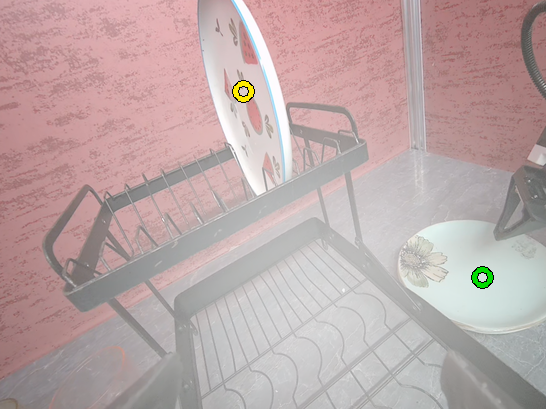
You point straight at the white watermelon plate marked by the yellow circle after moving 6.9 centimeters left and 7.4 centimeters up.
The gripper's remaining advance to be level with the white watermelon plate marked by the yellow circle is 25.0 centimeters.
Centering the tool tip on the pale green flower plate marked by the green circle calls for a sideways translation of 24.9 centimeters right.
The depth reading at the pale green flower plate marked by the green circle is 37.6 centimeters.
